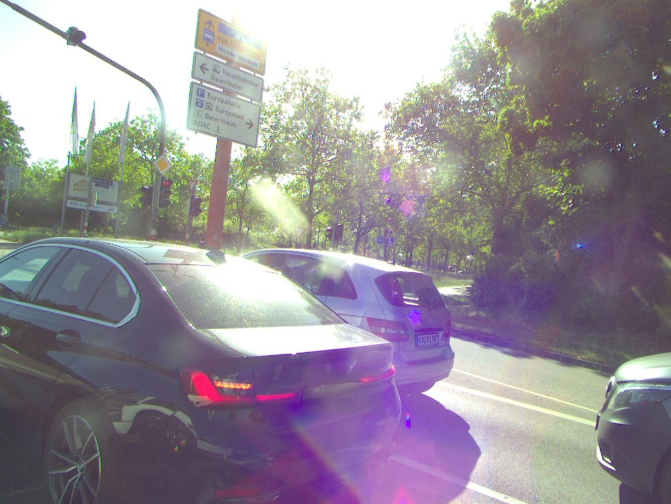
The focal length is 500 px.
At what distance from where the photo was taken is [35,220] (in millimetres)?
63447

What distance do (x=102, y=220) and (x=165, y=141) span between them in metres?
35.8

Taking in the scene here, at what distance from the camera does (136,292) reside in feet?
9.18

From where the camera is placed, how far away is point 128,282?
291cm

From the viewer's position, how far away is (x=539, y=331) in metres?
13.5

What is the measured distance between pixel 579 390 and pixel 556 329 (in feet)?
20.4

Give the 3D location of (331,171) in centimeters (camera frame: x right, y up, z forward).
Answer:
(-20, 550, 3614)

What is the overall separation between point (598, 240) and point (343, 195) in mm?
19216

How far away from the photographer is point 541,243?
22.1 metres

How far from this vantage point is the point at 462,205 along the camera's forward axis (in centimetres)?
2728

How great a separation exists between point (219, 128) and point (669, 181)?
36.0 feet

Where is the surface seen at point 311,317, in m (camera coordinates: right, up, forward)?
(-0.15, -0.39, 3.15)

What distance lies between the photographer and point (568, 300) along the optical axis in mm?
14898

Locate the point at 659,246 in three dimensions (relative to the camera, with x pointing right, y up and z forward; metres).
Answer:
(10.89, 0.18, 15.79)

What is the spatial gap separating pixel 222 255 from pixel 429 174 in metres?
26.5

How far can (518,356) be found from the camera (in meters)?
10.7

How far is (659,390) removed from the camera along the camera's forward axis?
331 cm

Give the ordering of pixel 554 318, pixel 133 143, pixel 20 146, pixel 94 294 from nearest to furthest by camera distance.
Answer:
pixel 94 294, pixel 554 318, pixel 133 143, pixel 20 146

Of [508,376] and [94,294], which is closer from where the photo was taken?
[94,294]

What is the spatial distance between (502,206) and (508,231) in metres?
1.87

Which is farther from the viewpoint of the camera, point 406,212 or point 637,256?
point 406,212

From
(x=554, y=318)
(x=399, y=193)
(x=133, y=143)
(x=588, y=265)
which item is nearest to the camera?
(x=554, y=318)

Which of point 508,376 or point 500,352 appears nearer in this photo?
point 508,376
